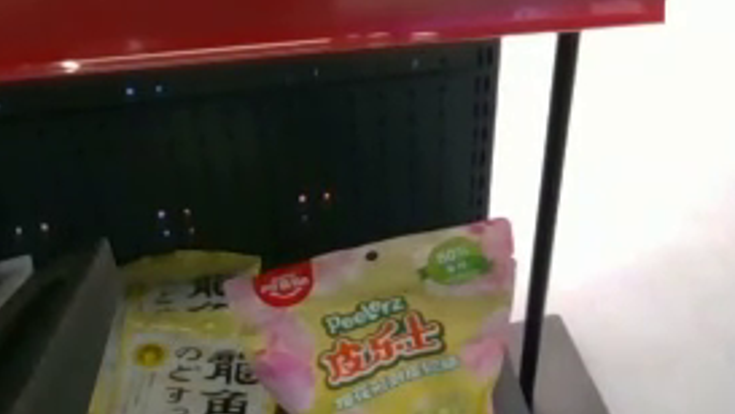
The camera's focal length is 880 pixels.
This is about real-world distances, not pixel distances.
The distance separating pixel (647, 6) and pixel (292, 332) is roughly 0.288 metres.
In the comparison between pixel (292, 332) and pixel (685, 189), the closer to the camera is pixel (292, 332).
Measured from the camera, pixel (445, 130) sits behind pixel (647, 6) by 0.430 metres.
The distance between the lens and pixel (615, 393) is 1.266 metres.
